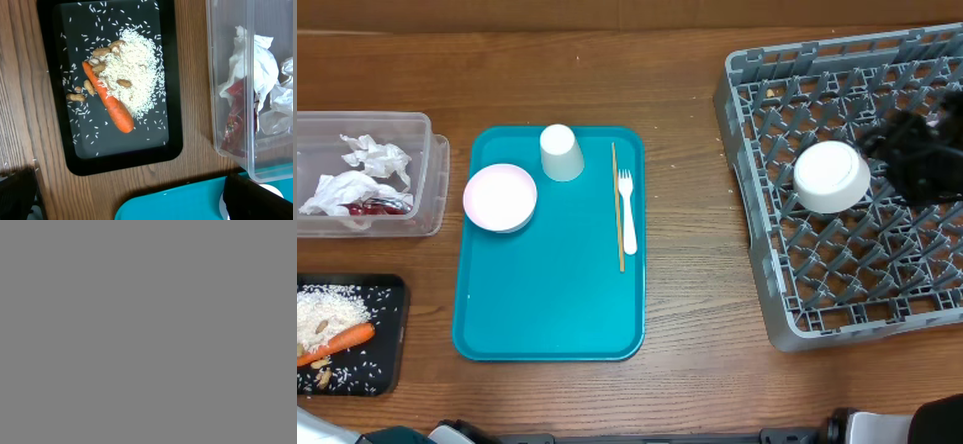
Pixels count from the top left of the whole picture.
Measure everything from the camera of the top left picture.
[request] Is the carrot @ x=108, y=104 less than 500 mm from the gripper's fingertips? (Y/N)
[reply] Y.
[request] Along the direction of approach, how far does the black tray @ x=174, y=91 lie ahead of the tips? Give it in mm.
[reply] Roughly 249 mm.
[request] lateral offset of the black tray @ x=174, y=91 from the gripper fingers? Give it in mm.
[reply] 74 mm right.
